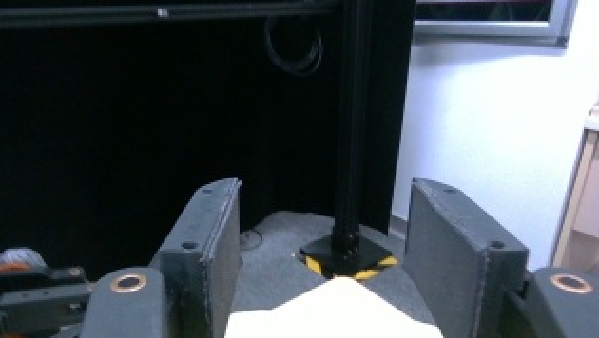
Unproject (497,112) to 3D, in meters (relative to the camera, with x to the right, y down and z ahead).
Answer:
(0.698, -0.197, 1.478)

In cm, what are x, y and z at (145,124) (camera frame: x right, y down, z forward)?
(-48.4, -14.0, 129.0)

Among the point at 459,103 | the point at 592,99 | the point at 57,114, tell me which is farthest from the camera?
the point at 459,103

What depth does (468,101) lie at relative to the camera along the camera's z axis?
1.553m

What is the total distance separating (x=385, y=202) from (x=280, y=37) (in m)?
0.770

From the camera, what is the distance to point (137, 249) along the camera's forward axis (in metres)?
1.408

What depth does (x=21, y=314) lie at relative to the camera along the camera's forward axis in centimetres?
20.5

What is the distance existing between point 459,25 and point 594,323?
160.5cm

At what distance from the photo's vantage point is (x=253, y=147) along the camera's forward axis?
1.589 metres

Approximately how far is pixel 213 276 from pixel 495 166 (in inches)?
64.44

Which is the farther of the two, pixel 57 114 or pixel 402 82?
pixel 402 82

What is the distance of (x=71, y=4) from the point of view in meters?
1.066

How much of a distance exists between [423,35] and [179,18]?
0.946 m

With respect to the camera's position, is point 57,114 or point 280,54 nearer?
point 57,114

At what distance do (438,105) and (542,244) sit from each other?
0.636 meters

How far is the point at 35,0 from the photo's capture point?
1.021m

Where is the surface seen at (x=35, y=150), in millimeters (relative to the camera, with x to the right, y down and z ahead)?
(-729, -50, 1117)

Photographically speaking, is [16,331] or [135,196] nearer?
[16,331]

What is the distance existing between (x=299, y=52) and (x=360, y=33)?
0.233m

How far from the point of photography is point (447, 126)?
1.650 meters

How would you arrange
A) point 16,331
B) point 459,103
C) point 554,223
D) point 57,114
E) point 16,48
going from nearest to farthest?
point 16,331, point 16,48, point 57,114, point 554,223, point 459,103

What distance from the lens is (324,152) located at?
1.777 m

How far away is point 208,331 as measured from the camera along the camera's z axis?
7.4 cm
